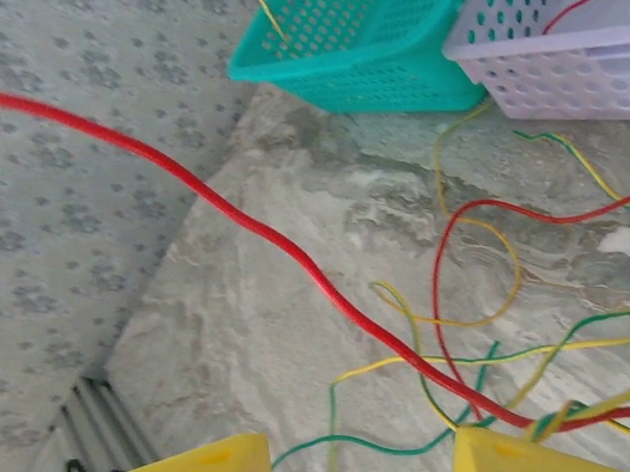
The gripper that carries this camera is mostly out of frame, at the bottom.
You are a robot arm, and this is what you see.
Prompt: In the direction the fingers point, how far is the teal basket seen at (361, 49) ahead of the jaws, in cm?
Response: 26.7 cm

